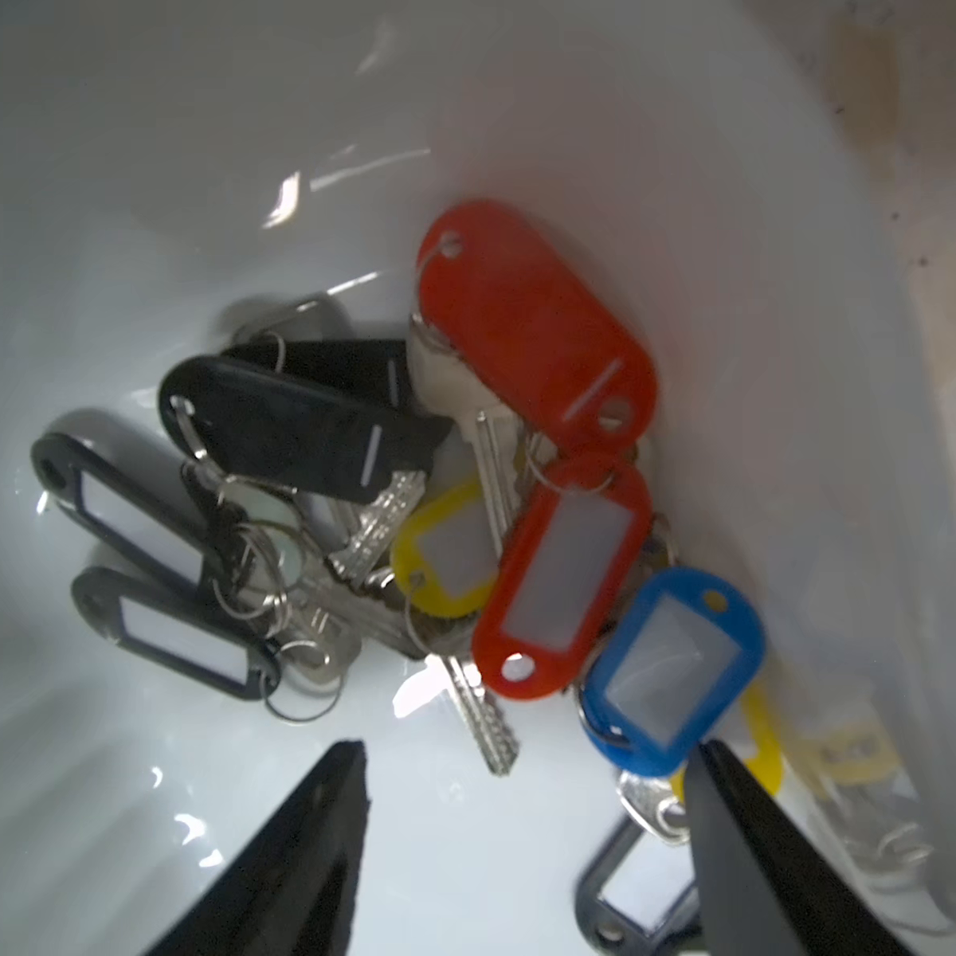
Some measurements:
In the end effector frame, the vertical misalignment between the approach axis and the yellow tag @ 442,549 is 0.030 meters up.
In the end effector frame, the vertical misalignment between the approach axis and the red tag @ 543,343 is 0.066 meters up.
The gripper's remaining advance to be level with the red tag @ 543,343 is 0.024 meters.
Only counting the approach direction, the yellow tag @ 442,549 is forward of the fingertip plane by 0.021 meters.
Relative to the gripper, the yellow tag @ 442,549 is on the left.
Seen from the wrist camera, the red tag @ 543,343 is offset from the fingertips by 0.006 meters to the right.
